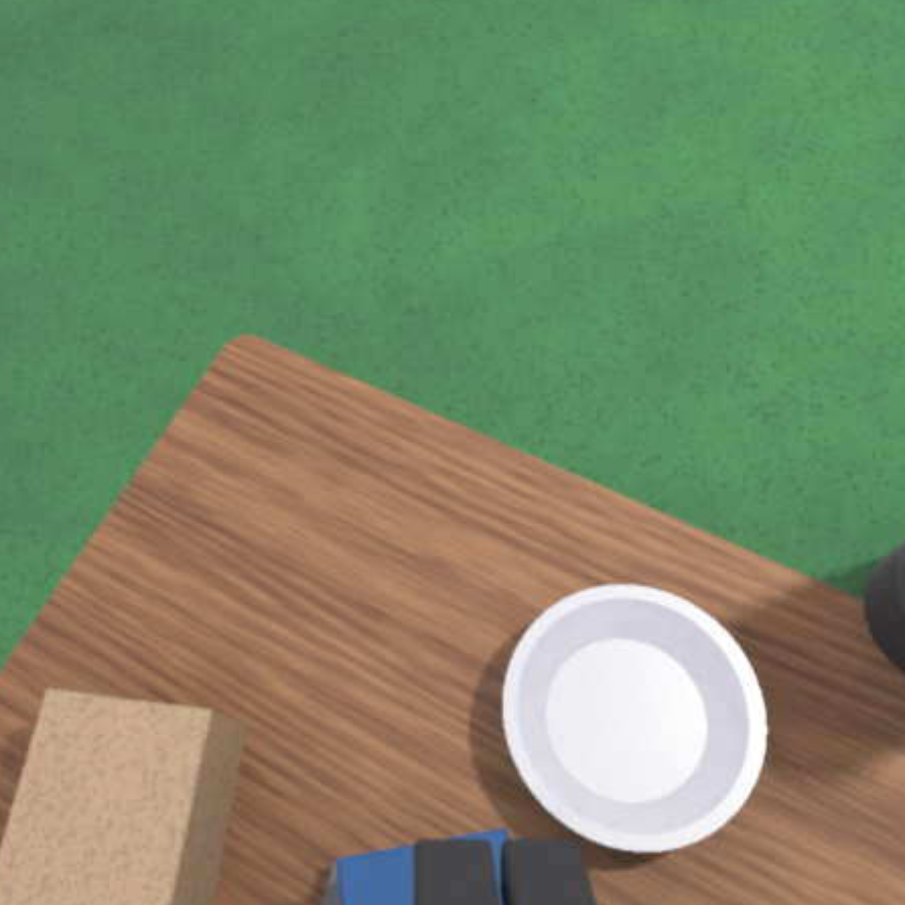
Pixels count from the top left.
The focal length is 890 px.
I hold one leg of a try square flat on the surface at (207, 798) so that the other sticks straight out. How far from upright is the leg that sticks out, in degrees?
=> 90
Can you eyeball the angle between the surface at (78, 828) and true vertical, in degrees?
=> 90
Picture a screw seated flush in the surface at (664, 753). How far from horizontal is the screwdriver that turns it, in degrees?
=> 90
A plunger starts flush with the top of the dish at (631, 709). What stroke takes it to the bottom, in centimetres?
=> 1.9
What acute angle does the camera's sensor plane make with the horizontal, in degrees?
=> 24
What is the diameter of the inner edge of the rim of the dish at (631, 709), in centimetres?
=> 7.6
